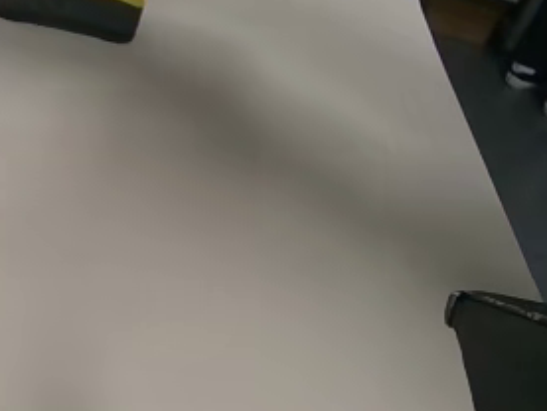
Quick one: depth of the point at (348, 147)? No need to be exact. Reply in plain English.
The camera is separated from the point at (348, 147) by 38 centimetres.
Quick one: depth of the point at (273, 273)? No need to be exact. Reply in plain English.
From the viewpoint of this photo, the point at (273, 273) is 29 centimetres away.
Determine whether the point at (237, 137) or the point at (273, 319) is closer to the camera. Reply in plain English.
For the point at (237, 137) versus the point at (273, 319), closer to the camera is the point at (273, 319).
